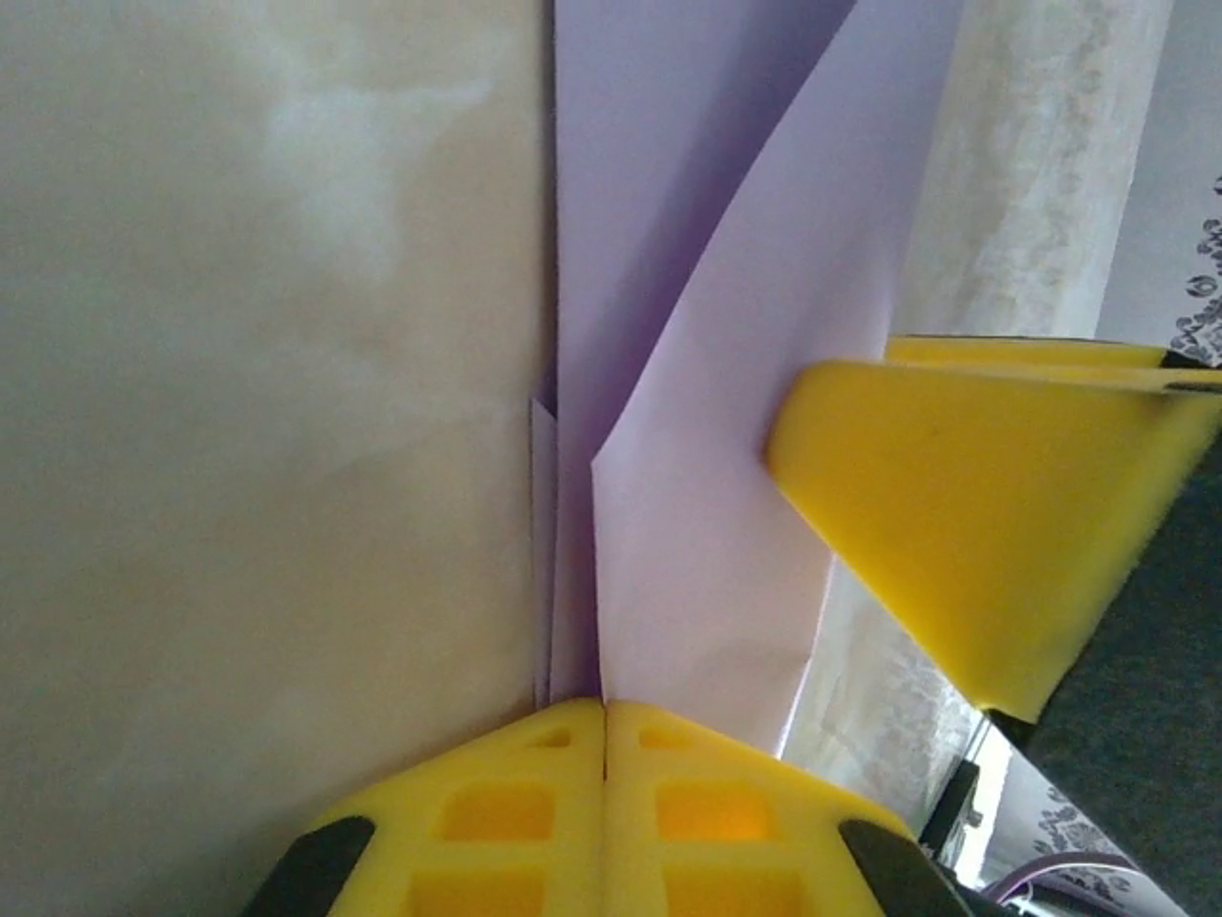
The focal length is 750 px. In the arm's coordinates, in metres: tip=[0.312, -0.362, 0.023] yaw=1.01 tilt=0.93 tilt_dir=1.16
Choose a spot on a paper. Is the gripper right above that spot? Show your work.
Paper: pixel (711, 568)
Where the gripper would land: (565, 719)
Gap right in the image ≈ 0.020 m
Gap up in the image ≈ 0.017 m
Image right, in the arm's axes = (cos(yaw), sin(yaw)) = (cos(1.01), sin(1.01)) = (0.532, 0.847)
Image up, in the arm's axes = (-sin(yaw), cos(yaw)) = (-0.847, 0.532)
Move = gap right × image right + gap up × image up = 0.020 × (0.532, 0.847) + 0.017 × (-0.847, 0.532) = (-0.004, 0.026) m
Target = tip + move = (0.312, -0.362) + (-0.004, 0.026) = (0.308, -0.336) m
Distance to move = √((-0.004)² + 0.026²) = 0.026 m
Lined up (within 0.02 m)? 0.026 ≥ 0.02, so no
